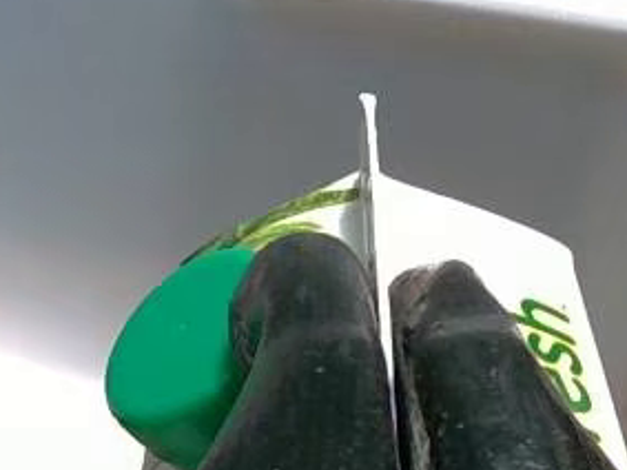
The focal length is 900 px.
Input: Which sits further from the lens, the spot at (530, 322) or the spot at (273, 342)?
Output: the spot at (530, 322)
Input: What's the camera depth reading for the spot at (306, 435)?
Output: approximately 6.2cm
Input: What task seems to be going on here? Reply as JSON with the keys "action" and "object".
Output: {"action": "gripping", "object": "carton"}
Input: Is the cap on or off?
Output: It's on
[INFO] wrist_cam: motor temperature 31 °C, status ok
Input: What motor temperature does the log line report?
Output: 31 °C
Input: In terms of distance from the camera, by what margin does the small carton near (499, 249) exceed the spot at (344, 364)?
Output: approximately 6.9cm
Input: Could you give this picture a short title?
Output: Gripper pinching a carton's top
